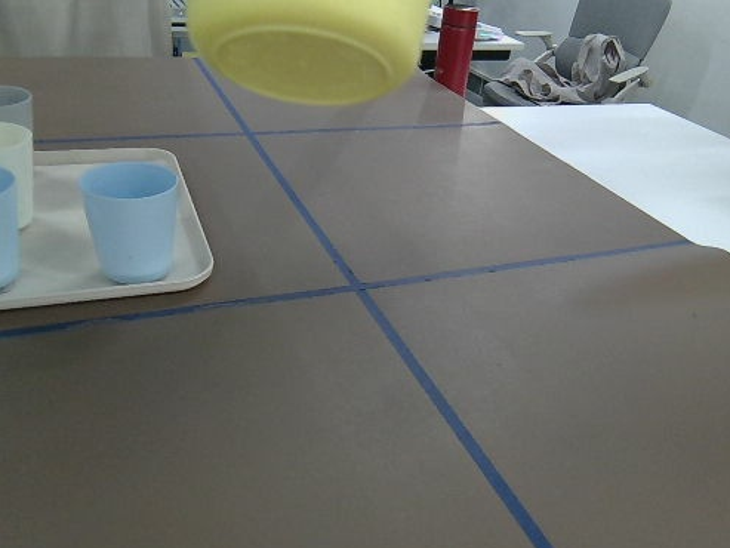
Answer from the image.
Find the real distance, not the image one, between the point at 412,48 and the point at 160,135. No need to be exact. 64 centimetres
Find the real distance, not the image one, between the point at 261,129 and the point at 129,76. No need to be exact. 30 centimetres
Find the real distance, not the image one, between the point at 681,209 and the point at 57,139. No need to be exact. 93 centimetres
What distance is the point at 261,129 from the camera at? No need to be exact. 94 centimetres
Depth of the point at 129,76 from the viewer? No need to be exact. 110 centimetres
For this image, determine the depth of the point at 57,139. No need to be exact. 84 centimetres
